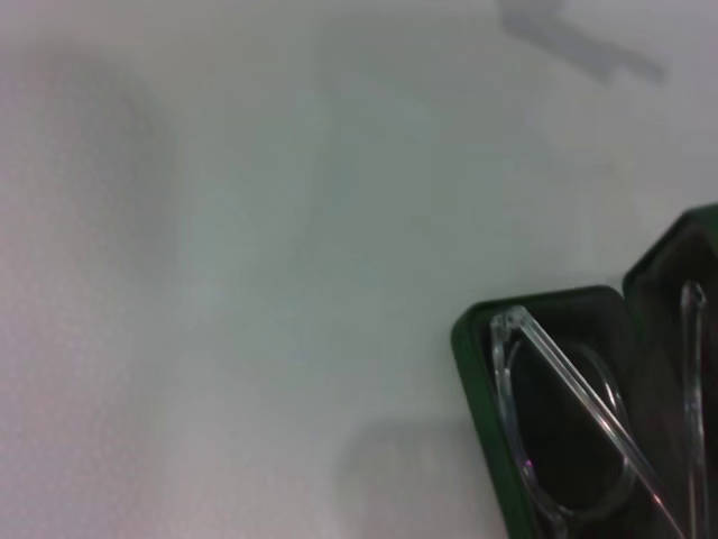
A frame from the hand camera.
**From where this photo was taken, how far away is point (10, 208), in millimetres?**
212 mm

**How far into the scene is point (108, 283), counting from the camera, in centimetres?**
21 cm

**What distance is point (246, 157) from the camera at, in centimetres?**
24 cm

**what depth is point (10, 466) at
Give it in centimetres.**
18 cm

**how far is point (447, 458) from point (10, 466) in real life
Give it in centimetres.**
13 cm

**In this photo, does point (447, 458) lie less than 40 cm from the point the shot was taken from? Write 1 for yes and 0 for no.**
1

